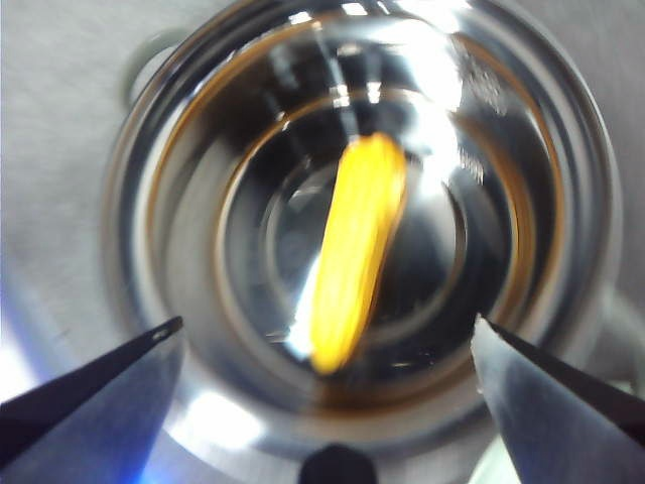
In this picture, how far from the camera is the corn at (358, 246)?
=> I'd estimate 24.7 cm.
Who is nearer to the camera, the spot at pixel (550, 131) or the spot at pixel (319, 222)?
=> That's the spot at pixel (550, 131).
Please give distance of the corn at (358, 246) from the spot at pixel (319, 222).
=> My estimate is 7.8 cm.
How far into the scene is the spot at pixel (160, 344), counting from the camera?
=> Approximately 11.0 cm.
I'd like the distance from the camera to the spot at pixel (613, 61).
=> That's 33.2 cm.
